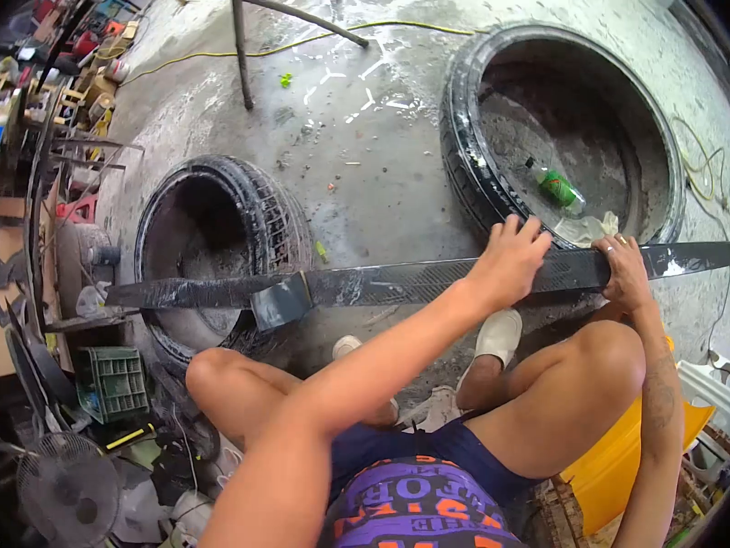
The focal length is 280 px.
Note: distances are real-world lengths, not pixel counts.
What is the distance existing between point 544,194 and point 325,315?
67.9cm

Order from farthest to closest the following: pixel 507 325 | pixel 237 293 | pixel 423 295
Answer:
pixel 507 325 → pixel 237 293 → pixel 423 295

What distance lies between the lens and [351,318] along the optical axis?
73.9 cm

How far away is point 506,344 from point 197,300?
716 mm

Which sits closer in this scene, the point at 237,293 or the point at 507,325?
the point at 237,293

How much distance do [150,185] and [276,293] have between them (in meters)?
1.04

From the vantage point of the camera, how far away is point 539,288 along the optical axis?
35.9 cm

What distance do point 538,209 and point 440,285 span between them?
43.6cm

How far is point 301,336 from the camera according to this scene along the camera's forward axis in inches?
30.68

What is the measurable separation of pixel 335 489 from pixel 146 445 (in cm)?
120.3

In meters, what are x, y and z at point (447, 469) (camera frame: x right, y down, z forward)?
(0.124, 0.292, 0.331)

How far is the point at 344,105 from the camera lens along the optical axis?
73.7 centimetres

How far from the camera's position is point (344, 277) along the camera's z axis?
447mm

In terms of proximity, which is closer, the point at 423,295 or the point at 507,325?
the point at 423,295

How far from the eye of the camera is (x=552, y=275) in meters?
0.36

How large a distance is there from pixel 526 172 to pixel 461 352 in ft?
1.65

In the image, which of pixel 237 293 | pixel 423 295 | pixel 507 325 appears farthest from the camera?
pixel 507 325

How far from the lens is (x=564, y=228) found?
59.7 cm

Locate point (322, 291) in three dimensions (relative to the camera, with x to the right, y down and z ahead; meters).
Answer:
(-0.070, 0.029, 0.457)

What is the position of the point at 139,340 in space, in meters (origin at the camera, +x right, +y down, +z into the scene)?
(-1.132, 0.337, 1.046)

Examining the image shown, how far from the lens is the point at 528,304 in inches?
24.39

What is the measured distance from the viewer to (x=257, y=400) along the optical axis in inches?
15.03

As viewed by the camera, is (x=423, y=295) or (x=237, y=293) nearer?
(x=423, y=295)
